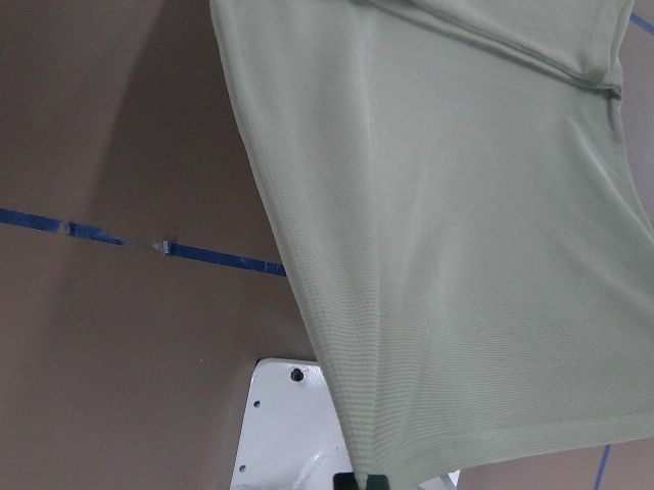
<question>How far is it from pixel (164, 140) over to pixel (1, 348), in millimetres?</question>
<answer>That's roughly 202 mm.</answer>
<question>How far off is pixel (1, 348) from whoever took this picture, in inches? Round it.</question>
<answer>I'd estimate 14 in.</answer>
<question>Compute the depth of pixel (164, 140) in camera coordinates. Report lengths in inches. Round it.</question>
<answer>Depth: 16 in.</answer>
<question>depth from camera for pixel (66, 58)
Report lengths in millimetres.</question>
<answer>The camera is 361 mm from pixel (66, 58).</answer>
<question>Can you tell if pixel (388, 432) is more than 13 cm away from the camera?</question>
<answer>Yes.</answer>
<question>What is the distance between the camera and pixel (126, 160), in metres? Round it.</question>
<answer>0.38 m.</answer>
